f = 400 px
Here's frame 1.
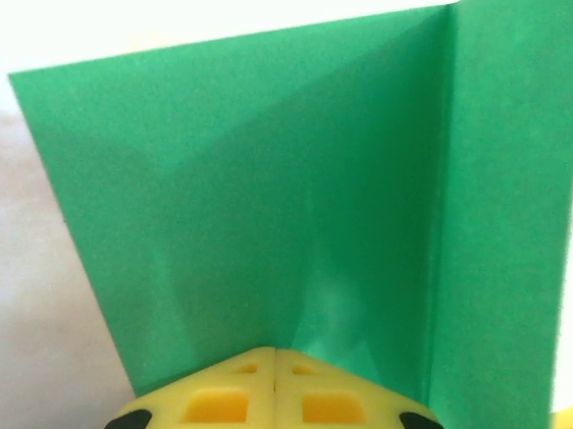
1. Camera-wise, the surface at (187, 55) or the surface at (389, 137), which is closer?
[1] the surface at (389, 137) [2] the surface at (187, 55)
2
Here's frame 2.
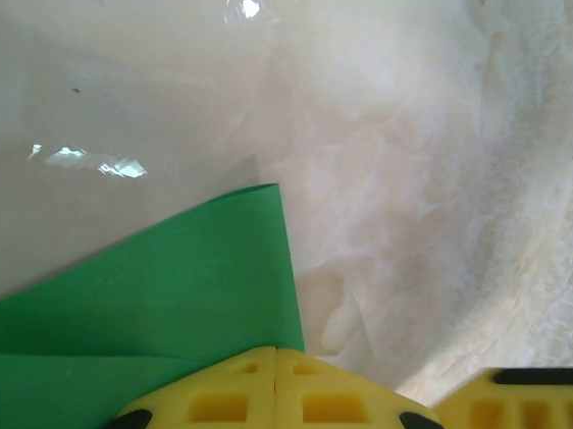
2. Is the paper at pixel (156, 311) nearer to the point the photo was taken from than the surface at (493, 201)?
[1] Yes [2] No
1
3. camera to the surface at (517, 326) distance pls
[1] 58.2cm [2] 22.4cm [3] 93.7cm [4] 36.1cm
2
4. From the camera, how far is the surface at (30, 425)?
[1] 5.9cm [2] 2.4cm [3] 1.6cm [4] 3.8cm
1
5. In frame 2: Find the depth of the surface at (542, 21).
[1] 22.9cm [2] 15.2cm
2
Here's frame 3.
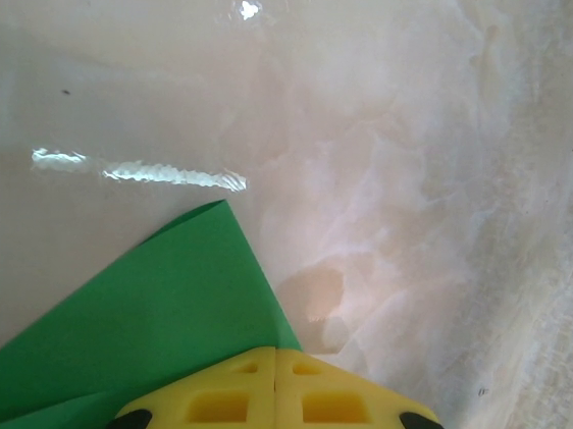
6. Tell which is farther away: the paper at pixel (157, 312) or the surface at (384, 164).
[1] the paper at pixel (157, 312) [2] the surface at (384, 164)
2
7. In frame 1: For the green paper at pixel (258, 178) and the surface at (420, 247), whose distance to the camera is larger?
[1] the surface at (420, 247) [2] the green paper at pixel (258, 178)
1
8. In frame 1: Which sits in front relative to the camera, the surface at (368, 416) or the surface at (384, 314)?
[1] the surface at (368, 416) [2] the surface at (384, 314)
1
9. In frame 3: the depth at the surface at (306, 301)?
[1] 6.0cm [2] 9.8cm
2
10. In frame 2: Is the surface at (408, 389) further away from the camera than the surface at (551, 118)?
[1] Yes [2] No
2
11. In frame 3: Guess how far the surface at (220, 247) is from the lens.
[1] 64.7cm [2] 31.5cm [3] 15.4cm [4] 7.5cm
4
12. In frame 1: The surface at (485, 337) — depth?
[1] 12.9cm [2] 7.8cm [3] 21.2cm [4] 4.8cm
2
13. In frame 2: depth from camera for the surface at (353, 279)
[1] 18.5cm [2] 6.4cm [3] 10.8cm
3
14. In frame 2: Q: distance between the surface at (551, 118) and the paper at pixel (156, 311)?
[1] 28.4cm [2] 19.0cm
2
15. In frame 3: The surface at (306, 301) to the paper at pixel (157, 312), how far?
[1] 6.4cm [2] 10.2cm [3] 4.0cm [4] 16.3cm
3
